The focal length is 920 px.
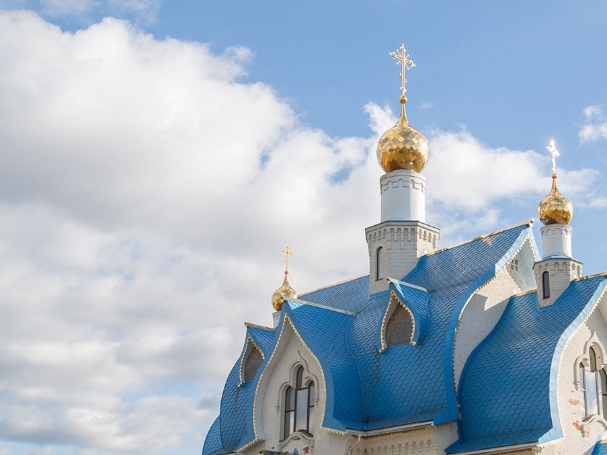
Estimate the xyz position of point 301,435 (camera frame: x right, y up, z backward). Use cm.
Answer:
(-1, -547, -2412)

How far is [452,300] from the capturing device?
934 inches

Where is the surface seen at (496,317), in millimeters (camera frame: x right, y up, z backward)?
(5101, -2413, -23833)

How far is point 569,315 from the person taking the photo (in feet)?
71.8

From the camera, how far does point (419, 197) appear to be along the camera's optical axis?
27922 millimetres

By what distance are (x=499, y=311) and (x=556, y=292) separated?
1.57 meters

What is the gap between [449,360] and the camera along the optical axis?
22085 millimetres

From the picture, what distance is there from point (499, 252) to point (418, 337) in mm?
3184

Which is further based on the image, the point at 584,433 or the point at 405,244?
the point at 405,244

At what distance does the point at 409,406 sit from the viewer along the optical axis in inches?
881

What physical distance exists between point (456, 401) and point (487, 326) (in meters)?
2.49

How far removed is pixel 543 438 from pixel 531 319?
3.90 meters

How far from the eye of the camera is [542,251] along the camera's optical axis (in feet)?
84.1

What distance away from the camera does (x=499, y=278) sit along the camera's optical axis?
24172 mm

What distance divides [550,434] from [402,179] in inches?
410

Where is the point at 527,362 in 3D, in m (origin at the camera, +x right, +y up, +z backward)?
(5.33, -3.25, -21.36)

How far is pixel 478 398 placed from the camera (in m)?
21.9

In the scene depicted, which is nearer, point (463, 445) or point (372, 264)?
point (463, 445)

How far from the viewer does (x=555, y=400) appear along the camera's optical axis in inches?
798

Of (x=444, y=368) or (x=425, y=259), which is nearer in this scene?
(x=444, y=368)

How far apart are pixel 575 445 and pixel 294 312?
27.2ft
